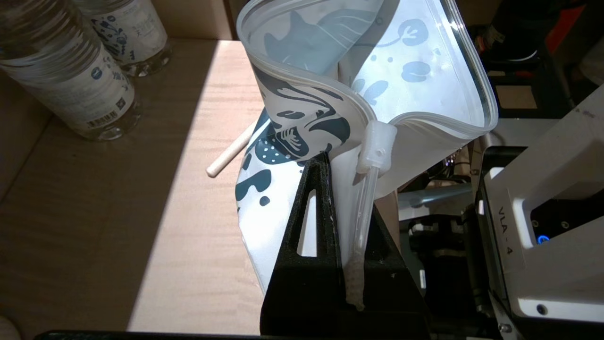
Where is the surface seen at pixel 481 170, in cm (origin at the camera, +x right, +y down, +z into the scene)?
(26.7, -0.5, 46.2)

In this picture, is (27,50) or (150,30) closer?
(27,50)

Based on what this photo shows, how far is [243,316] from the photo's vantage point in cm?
22.9

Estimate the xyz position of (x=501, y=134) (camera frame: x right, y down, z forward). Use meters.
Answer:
(0.296, -0.059, 0.459)

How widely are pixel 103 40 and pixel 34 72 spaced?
9.1cm

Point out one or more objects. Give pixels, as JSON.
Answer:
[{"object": "printed bag", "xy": [377, 85]}]

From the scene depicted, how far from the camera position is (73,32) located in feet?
0.73

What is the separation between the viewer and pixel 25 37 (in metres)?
0.20

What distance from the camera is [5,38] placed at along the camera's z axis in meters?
0.20

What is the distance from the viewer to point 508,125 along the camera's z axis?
0.47 m

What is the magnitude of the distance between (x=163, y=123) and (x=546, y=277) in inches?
16.83

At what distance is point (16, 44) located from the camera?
20.3 centimetres

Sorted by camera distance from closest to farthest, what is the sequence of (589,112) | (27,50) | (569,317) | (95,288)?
(27,50)
(95,288)
(589,112)
(569,317)

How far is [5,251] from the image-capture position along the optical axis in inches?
10.01

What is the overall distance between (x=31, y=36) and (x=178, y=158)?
0.440ft

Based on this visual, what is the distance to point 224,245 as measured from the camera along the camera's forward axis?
0.25 metres

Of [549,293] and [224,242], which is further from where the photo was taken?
[549,293]

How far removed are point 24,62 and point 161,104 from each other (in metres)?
0.12
